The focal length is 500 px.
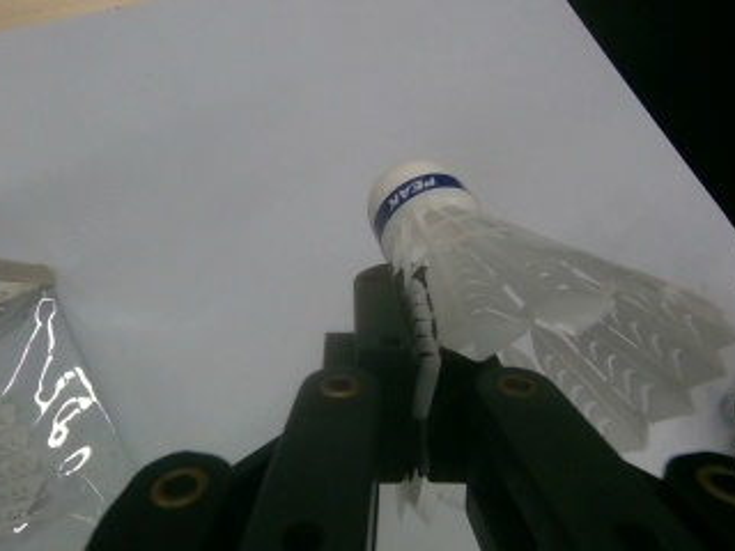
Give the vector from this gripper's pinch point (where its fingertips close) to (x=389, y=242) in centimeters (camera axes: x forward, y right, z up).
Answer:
(0.3, -0.1, 1.5)

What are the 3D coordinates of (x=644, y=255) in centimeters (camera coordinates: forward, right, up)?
(42.3, 23.2, 1.6)

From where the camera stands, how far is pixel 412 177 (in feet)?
0.417

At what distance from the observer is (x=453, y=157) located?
382 millimetres

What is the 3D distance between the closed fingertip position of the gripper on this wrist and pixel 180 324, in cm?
19.6

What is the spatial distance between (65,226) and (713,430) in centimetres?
47.5

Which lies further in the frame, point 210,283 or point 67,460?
point 210,283

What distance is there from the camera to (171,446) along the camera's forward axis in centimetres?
25.4

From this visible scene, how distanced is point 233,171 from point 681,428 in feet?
1.234

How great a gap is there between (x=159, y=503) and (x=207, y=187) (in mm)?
272

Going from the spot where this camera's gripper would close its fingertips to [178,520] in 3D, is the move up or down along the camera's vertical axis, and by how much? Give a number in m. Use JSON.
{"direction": "down", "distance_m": 0.018}

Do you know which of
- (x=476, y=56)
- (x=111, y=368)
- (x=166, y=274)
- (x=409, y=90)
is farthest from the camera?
(x=476, y=56)

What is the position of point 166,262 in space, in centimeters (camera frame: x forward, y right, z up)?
(28.1, -11.5, 0.7)

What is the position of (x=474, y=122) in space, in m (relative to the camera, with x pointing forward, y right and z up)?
(0.401, 0.085, 0.122)

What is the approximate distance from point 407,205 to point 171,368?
0.649 ft

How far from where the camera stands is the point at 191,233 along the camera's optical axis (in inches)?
11.47

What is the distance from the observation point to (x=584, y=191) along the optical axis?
0.422 meters

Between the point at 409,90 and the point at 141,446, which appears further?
the point at 409,90

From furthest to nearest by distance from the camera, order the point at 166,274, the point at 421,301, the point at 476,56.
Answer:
the point at 476,56 > the point at 166,274 > the point at 421,301

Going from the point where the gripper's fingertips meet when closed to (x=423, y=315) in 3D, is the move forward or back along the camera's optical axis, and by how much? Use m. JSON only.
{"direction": "back", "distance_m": 0.023}

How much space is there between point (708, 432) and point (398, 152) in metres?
0.321

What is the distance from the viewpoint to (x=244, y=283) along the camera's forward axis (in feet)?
0.964

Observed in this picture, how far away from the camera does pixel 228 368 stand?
0.907ft

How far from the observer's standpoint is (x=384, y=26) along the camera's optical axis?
1.301 ft

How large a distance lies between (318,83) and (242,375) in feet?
0.696

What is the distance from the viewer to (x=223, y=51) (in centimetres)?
33.6

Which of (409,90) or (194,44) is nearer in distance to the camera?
(194,44)
